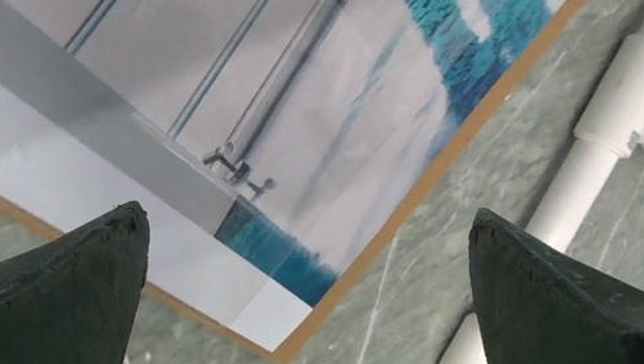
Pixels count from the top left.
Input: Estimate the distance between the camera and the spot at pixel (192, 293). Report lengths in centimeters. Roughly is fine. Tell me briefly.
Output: About 23 centimeters from the camera.
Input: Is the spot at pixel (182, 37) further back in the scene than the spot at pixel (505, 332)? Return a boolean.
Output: True
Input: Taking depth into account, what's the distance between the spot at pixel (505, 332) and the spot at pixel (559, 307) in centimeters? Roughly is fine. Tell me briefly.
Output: 3 centimeters
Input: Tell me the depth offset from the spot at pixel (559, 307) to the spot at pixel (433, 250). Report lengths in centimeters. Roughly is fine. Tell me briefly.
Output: Something like 22 centimeters.
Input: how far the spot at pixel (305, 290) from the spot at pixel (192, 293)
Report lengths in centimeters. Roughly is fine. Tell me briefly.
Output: They're about 5 centimeters apart.
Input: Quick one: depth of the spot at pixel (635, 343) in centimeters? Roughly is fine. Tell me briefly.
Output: About 7 centimeters from the camera.
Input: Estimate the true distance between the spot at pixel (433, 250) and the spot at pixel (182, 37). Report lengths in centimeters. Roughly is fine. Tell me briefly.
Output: Roughly 18 centimeters in a straight line.
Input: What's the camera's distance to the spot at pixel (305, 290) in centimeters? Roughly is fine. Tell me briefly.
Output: Roughly 26 centimeters from the viewpoint.
